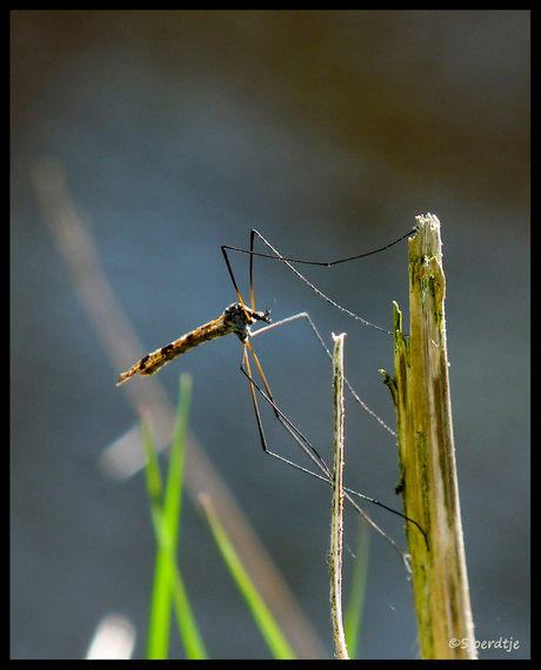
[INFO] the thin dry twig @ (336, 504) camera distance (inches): 3.4
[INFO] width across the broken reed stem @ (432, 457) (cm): 0.7
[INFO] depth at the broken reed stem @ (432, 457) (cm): 8.9
